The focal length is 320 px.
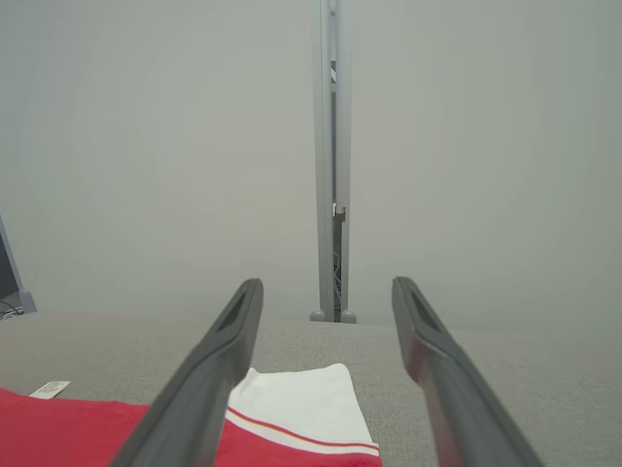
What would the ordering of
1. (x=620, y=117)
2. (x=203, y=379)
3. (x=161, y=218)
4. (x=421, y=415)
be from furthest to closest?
(x=161, y=218) → (x=620, y=117) → (x=421, y=415) → (x=203, y=379)

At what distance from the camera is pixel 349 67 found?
636 millimetres

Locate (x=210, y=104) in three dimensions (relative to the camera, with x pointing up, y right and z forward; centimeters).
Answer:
(28.3, -21.9, 70.3)

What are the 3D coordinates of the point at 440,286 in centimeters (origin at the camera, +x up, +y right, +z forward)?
(-11.8, 28.8, 70.6)

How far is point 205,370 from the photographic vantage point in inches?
2.95

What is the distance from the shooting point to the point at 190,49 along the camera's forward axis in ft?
2.218

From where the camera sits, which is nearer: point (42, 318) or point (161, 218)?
point (42, 318)

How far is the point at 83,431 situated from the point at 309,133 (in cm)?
59.5

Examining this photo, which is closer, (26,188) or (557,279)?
(557,279)

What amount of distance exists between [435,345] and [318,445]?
9.56 inches

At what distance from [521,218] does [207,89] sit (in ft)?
2.320

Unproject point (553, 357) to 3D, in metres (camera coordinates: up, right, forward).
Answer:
(-0.155, 0.305, 0.386)

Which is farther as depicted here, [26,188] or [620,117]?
[26,188]

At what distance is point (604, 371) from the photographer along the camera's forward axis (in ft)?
1.166

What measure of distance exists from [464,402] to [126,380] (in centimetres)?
40.0

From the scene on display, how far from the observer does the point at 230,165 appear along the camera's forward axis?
73.3 centimetres

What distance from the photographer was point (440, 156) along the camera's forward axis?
2.088 feet

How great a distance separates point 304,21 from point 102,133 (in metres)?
0.533

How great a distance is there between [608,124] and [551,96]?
0.114 meters

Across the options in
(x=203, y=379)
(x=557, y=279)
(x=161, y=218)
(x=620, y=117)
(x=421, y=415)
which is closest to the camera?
(x=203, y=379)

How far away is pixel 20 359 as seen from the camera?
16.27 inches

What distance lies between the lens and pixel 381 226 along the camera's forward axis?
0.705m

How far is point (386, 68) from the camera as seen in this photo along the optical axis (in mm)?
620
